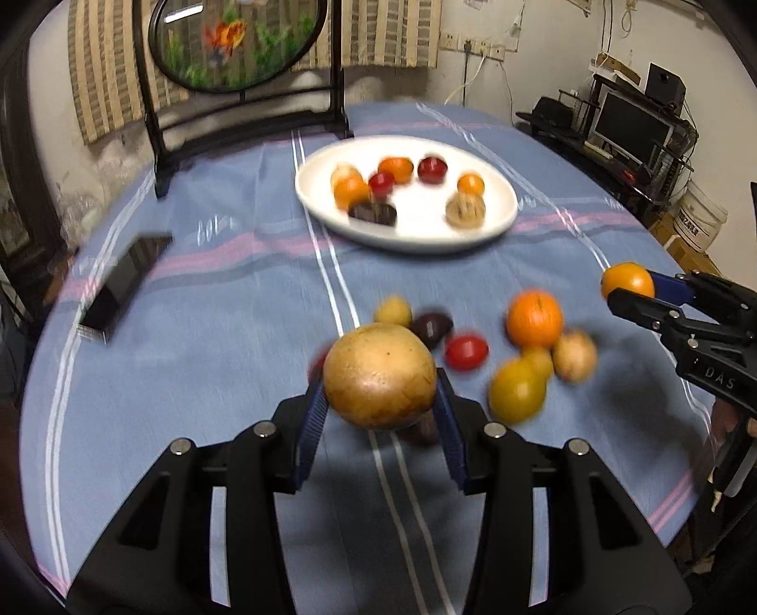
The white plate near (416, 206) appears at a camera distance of 31.6 centimetres.
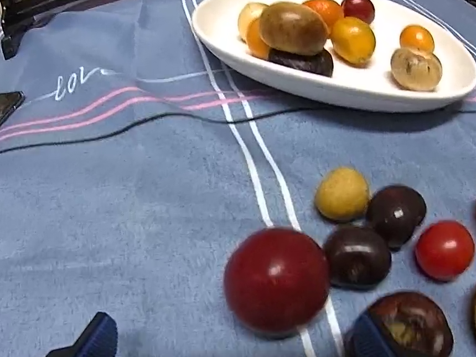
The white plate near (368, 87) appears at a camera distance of 17.5 centimetres.
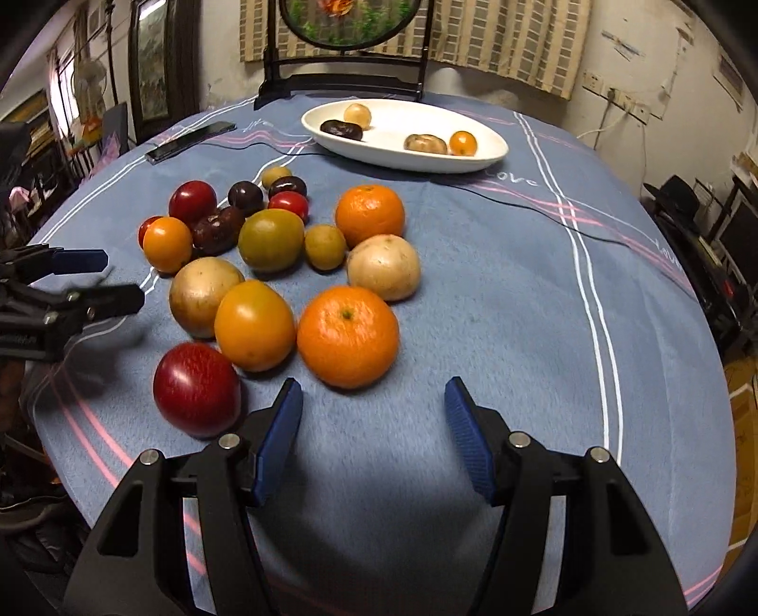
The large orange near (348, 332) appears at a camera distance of 11.3 centimetres.
